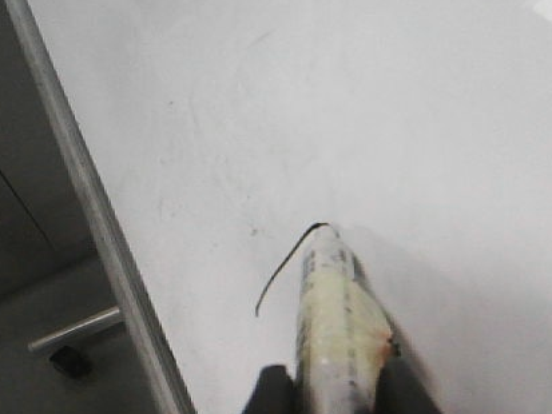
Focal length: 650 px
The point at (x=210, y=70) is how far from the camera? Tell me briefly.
I'd estimate 26.9 centimetres.
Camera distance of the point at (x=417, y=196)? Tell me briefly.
The camera is 18.3 centimetres from the point at (x=417, y=196).
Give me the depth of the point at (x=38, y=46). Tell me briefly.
I'd estimate 42.4 centimetres.
